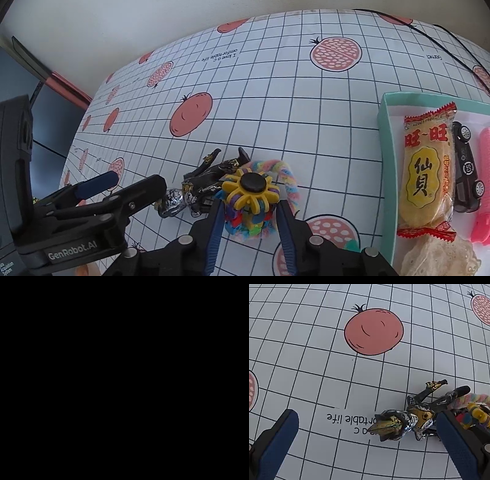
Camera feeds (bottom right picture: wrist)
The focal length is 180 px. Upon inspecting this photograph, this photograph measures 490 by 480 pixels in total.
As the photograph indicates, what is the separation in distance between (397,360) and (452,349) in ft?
0.246

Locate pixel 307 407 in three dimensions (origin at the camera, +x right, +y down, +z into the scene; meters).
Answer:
(-0.061, 0.027, 0.168)

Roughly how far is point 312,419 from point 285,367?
64 mm

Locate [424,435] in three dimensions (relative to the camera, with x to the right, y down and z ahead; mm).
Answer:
(55, 54, 166)

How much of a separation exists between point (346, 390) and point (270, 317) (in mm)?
140

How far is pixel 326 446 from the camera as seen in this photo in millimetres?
159

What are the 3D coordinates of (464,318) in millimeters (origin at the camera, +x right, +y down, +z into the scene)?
(138, -89, 217)

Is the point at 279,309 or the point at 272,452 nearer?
the point at 272,452

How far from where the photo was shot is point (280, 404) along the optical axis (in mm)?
166

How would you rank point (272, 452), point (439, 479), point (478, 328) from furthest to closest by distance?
point (478, 328), point (439, 479), point (272, 452)

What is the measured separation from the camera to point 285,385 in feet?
0.564

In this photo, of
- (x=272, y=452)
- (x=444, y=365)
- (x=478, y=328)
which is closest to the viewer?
(x=272, y=452)

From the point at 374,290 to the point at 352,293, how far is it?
31mm

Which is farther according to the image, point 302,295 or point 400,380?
point 302,295

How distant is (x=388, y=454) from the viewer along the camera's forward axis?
0.532ft

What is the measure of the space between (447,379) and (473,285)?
204 millimetres

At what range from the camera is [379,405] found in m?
0.175

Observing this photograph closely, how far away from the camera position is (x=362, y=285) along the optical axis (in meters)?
0.217

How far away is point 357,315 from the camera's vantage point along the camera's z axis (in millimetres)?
202

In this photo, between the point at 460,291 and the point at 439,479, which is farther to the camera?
the point at 460,291

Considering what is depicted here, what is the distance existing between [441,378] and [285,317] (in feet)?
0.665

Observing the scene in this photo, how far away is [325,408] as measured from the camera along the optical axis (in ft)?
0.556

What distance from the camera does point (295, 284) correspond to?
21.0cm
